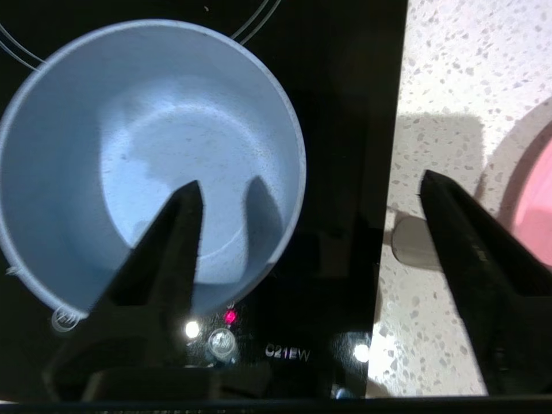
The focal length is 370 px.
point 268,149 camera depth ... 0.181m
measured distance the bowl @ 138,149 to point 428,157 ... 0.150m
point 393,125 range from camera ... 0.195m
